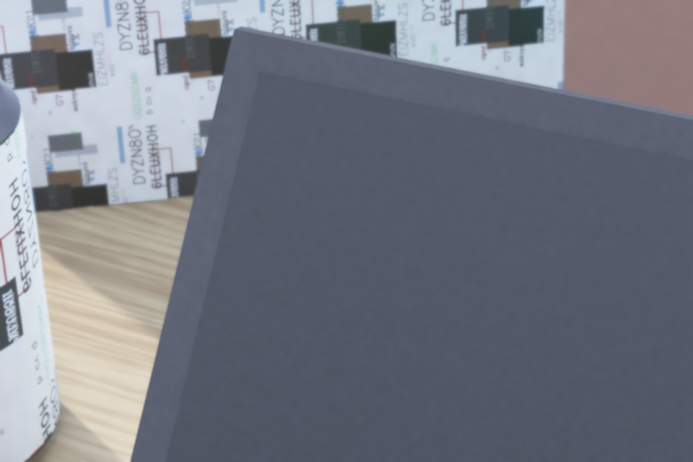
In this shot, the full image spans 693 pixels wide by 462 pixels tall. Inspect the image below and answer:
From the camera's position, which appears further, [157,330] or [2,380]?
[157,330]

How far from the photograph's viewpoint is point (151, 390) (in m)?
0.455

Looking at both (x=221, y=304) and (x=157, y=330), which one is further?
(x=157, y=330)

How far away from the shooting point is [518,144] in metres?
0.425

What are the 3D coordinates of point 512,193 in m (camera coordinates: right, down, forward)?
(0.034, -0.008, 0.424)

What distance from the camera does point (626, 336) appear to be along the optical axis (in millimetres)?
411

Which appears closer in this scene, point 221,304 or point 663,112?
point 663,112

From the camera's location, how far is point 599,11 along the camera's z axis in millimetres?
1104

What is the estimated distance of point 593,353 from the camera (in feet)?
1.357

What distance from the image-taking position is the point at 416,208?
433 millimetres

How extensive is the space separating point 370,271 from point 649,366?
64mm

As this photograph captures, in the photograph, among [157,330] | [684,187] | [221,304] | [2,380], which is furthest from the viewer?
[157,330]

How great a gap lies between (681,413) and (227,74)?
0.417 ft

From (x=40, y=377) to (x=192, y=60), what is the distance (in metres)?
0.157

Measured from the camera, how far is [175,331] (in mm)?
454

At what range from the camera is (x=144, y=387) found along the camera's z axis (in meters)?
0.632

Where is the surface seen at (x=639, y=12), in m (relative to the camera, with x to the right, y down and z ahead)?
(0.157, -0.117, 1.093)

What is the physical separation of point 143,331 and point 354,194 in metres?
0.234

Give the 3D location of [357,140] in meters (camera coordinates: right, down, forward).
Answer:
(0.002, -0.020, 0.440)

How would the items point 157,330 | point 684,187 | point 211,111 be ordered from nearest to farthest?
point 684,187 → point 157,330 → point 211,111

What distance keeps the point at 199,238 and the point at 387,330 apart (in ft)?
0.165

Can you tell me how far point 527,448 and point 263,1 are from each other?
31.4cm

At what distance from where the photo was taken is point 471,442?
42.2 centimetres
